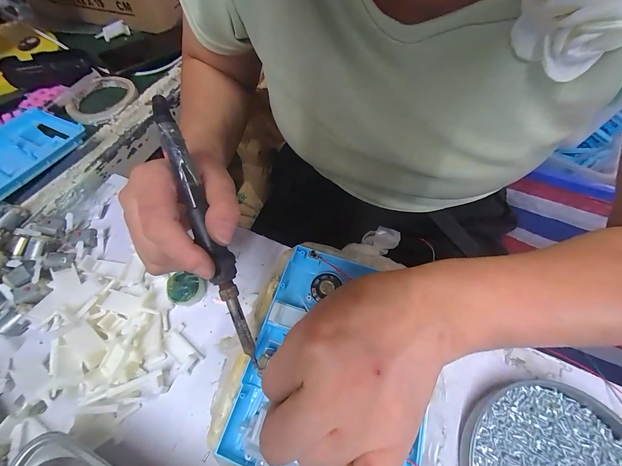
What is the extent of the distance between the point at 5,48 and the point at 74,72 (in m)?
0.17

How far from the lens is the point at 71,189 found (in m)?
0.32

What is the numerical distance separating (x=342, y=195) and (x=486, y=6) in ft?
0.85

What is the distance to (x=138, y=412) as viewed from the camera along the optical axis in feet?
0.73

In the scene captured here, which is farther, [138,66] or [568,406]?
[138,66]

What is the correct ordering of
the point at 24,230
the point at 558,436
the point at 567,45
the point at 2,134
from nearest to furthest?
the point at 567,45 < the point at 558,436 < the point at 24,230 < the point at 2,134

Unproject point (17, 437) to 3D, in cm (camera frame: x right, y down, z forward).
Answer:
(-23.1, 16.1, 21.1)

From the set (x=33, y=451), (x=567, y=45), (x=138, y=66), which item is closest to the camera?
(x=567, y=45)

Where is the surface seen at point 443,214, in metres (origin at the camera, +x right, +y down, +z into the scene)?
(0.174, -0.024, 0.352)

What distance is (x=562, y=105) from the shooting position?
6.74 inches

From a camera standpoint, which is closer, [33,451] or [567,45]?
[567,45]

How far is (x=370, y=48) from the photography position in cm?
18.3

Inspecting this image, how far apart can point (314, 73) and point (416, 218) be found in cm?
23.8

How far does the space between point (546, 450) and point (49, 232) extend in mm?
502

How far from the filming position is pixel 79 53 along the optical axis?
43.7cm

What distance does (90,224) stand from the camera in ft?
1.01

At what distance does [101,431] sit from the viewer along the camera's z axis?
0.21 meters

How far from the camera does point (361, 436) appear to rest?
0.12 meters

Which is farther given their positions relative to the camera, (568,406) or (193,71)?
(193,71)

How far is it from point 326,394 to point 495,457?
17.7cm

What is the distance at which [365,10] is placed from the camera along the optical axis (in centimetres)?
17.5

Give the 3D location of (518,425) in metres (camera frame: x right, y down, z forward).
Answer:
(0.164, 0.152, 0.211)

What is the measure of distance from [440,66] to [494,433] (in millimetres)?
271
